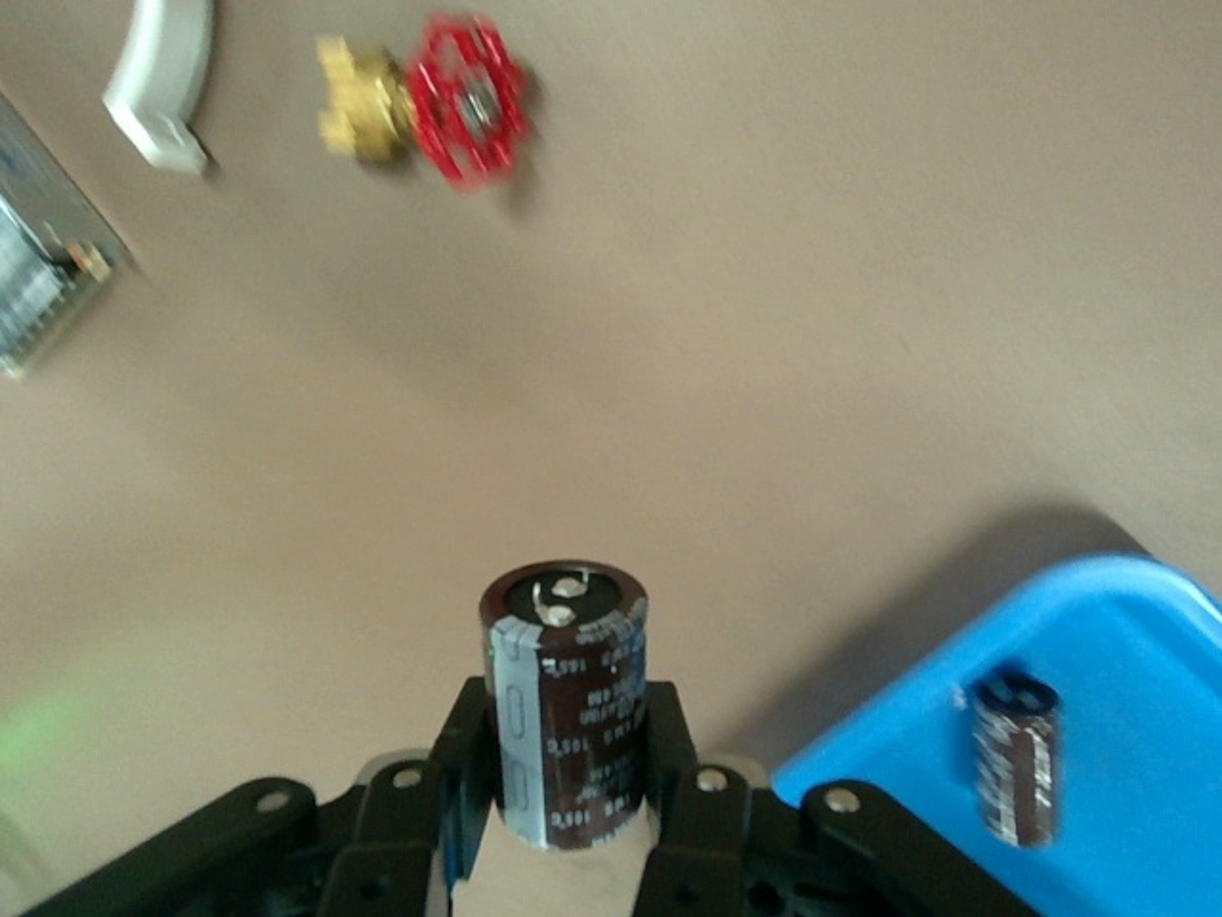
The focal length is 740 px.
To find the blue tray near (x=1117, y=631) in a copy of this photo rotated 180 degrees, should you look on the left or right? left
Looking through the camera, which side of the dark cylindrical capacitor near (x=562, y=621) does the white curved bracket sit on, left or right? left
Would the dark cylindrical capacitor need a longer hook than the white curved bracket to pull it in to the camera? no
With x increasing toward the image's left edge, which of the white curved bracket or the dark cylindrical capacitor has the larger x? the white curved bracket
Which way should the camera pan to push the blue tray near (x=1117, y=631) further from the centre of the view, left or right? left
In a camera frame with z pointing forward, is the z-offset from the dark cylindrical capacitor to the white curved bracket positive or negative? positive
